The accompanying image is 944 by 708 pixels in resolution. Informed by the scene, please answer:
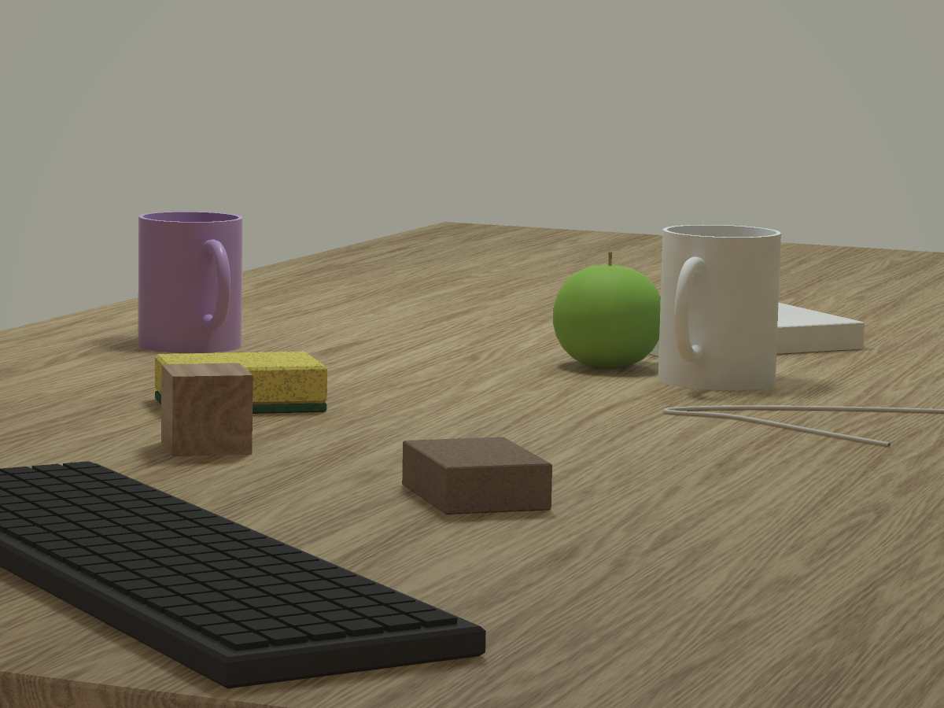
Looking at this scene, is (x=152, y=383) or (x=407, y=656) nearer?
(x=407, y=656)

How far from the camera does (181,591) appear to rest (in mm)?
1348

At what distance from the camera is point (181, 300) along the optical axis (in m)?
2.182

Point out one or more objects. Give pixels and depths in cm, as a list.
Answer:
- cube (206, 409): 177.3 cm

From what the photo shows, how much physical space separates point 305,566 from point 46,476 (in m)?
0.262

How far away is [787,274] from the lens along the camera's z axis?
2.767m

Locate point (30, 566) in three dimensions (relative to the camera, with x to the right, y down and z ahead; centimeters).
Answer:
(-21.7, 10.5, 142.5)

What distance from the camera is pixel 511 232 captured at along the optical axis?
10.107 ft

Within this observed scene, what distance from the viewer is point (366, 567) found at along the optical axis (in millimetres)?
1482

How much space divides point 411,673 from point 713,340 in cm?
82.7

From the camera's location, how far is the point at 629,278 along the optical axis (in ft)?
7.000

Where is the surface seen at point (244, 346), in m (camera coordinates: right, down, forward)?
(-0.175, -0.006, 2.228)

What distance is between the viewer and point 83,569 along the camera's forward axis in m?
1.392

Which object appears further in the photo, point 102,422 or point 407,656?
point 102,422

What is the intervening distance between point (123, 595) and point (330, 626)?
0.385 ft

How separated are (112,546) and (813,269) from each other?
1.472 metres

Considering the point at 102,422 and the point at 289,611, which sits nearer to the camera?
the point at 289,611

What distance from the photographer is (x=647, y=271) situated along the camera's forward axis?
2767mm
